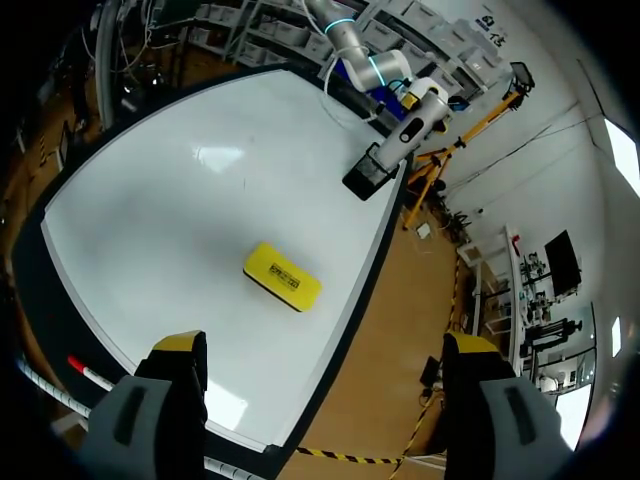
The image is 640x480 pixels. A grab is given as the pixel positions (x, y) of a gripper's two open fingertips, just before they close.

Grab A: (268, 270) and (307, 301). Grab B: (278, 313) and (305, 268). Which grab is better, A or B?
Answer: B

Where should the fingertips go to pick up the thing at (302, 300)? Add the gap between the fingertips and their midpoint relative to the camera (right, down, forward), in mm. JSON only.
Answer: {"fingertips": [[268, 306], [294, 260]], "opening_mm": 83, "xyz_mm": [-62, 54, 298]}

